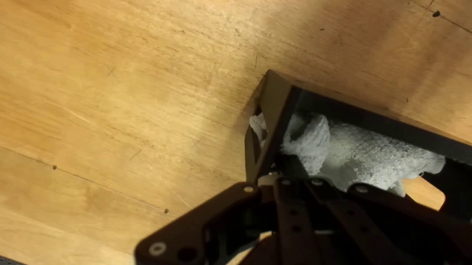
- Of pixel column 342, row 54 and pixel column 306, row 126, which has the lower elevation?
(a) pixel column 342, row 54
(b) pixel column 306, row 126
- (a) pixel column 342, row 54
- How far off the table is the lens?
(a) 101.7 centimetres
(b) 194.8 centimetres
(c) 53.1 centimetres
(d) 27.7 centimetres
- (d) 27.7 centimetres
